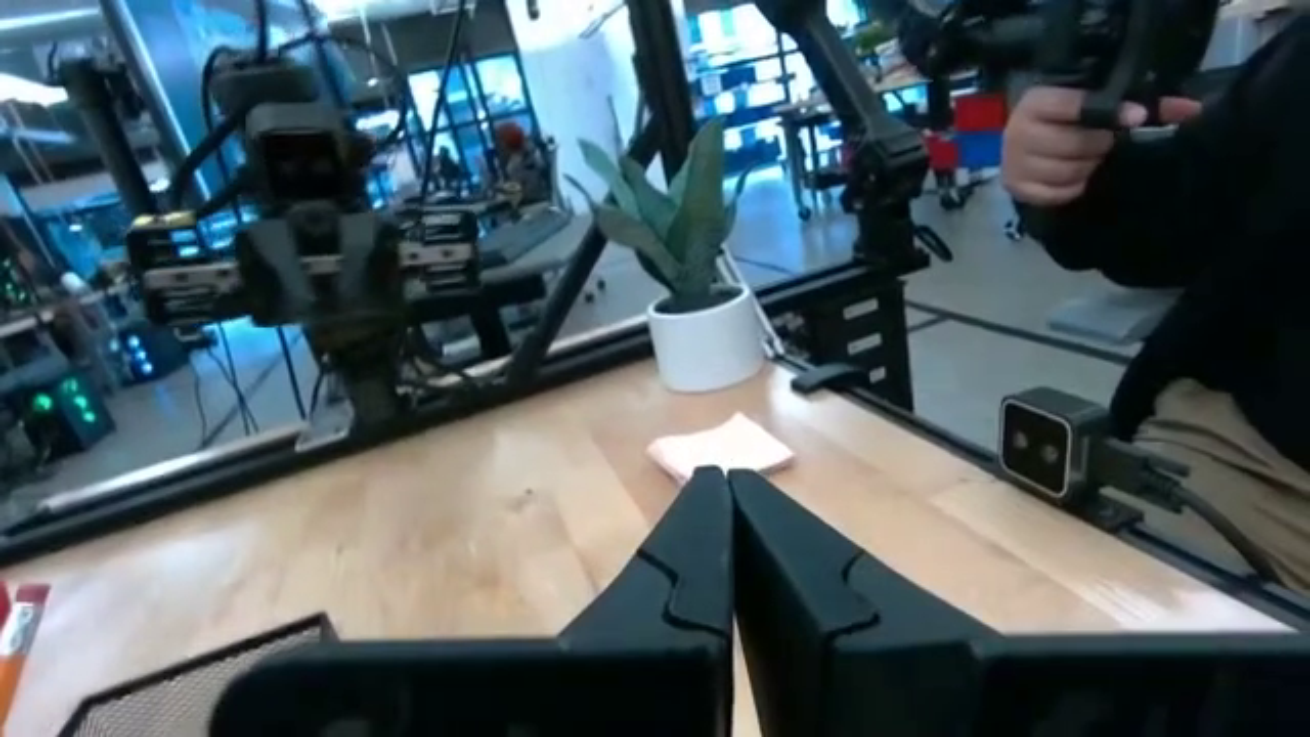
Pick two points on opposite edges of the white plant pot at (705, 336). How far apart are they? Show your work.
Real span ~ 10.6 cm
Opposite edges: (653, 351), (765, 325)
Span in the image = sqrt((765 - 653)**2 + (351 - 325)**2) = 115 px
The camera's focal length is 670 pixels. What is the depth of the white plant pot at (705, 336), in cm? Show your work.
Distance = focal length * real span / span in the image = 670 * 10.6 / 115 = 61.8 cm
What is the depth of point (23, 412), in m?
3.689
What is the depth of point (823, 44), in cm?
73.9
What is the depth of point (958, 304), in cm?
273.2
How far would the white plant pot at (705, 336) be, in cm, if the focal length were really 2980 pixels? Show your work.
Distance = focal length * real span / span in the image = 2980 * 10.6 / 115 = 274.7 cm
